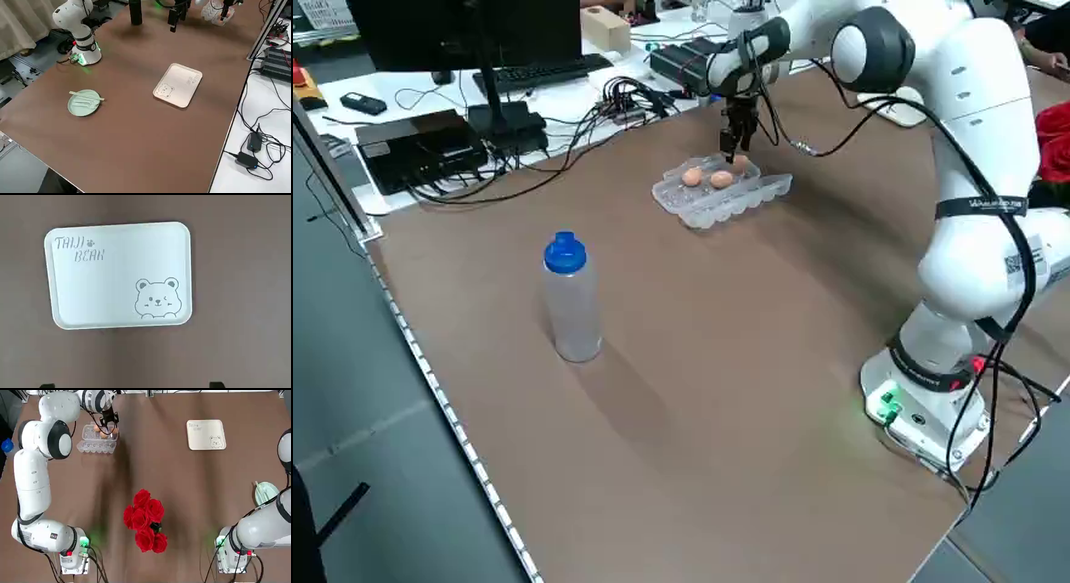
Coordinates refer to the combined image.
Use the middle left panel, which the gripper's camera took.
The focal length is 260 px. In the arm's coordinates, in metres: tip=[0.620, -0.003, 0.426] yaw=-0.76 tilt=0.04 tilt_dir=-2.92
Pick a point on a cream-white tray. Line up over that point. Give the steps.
Cream-white tray: at (117, 275)
Spot straight below the gripper: (150, 289)
Error right in the picture ≈ -0.071 m
Error up in the picture ≈ 0.032 m
Picture right, in the arm's axes = (cos(yaw), sin(yaw)) = (cos(-0.76), sin(-0.76)) = (0.725, -0.689)
Picture up, in the arm's axes = (-sin(yaw), cos(yaw)) = (0.689, 0.725)
Move = error right × picture right + error up × picture up = -0.071 × (0.725, -0.689) + 0.032 × (0.689, 0.725) = (-0.029, 0.072) m
New position = tip + move = (0.620, -0.003) + (-0.029, 0.072) = (0.591, 0.069) m
Length of the move = √((-0.029)² + 0.072²) = 0.078 m
Lined up already (within 0.02 m)? 0.078 ≥ 0.02, so no
